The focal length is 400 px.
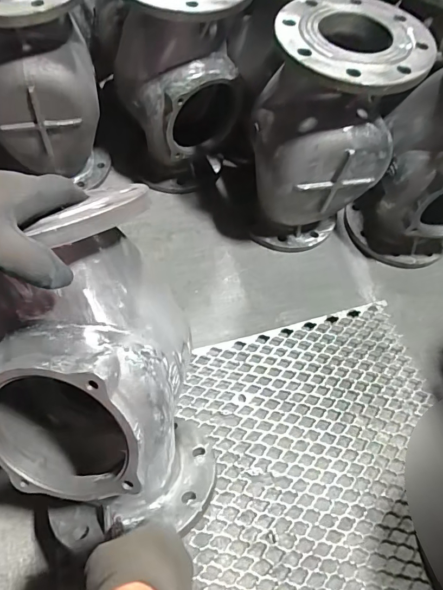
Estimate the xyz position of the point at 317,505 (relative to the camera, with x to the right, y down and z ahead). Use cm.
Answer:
(13.7, 30.8, 61.2)

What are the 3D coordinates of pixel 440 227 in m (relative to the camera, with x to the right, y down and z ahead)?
(0.384, -0.120, 0.758)

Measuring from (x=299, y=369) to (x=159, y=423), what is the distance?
1.232 feet

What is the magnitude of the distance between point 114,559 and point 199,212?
2.192 feet

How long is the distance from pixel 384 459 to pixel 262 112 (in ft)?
1.924

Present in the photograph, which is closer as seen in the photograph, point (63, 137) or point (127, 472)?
point (127, 472)

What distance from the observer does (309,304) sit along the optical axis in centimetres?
77.1

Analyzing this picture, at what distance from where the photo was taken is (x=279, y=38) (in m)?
0.537

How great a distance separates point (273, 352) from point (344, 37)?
19.55 inches

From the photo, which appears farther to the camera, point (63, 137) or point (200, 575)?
point (63, 137)

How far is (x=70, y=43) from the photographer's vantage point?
63.3cm

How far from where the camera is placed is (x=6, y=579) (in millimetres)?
514

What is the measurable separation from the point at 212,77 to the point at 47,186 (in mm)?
473

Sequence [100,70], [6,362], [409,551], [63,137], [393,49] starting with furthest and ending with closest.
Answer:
[100,70] → [63,137] → [409,551] → [393,49] → [6,362]

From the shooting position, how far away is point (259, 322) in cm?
74.5

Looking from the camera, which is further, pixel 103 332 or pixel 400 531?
pixel 400 531

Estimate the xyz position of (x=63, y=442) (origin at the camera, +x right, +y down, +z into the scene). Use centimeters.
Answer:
(-20.2, 18.9, 49.8)

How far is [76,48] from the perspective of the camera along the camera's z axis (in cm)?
65.3

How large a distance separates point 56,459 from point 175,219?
20.61 inches

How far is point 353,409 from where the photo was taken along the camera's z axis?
69.0 cm

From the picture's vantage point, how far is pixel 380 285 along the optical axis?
31.94 inches

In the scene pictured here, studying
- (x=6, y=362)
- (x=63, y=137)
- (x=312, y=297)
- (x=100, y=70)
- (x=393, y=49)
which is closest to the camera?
(x=6, y=362)

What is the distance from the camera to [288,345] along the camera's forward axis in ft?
2.353
